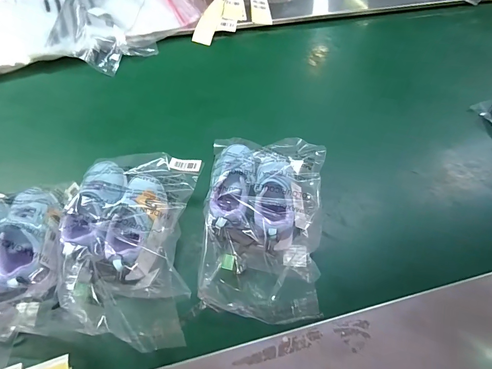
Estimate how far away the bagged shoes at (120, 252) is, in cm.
47.5
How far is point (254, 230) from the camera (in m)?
0.47
